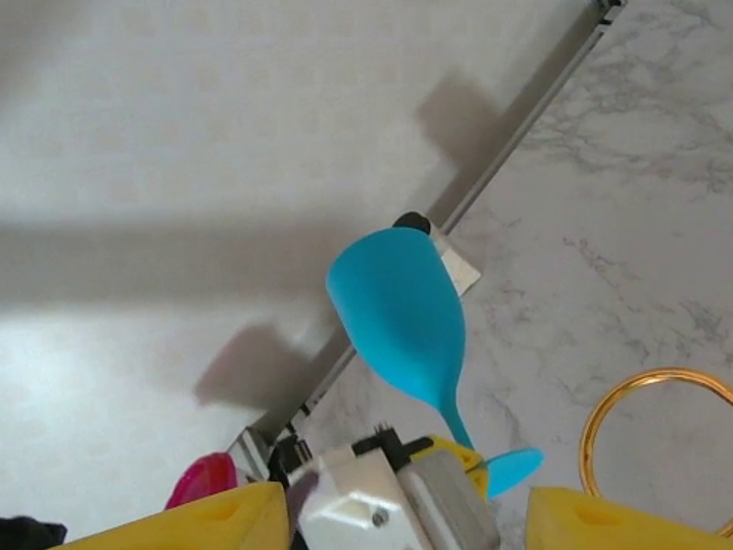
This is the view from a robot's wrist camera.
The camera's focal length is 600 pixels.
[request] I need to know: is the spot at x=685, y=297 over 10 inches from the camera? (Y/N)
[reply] Y.
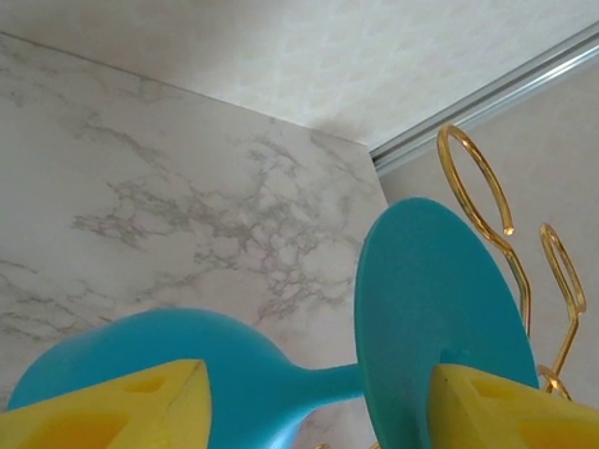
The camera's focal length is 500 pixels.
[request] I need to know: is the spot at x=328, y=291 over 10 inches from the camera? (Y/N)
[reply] Y.
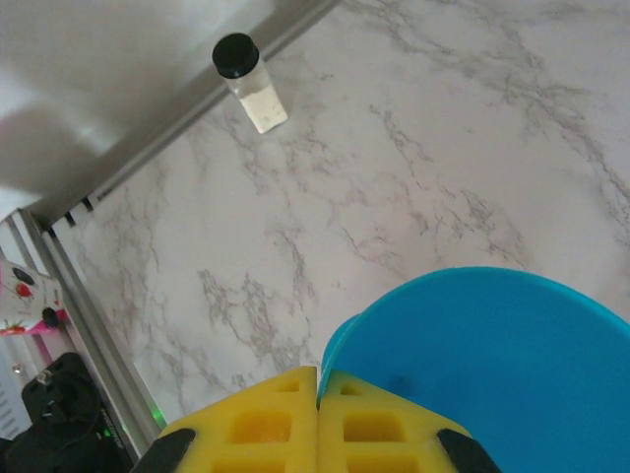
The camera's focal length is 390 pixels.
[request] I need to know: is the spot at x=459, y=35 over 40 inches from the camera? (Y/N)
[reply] N.
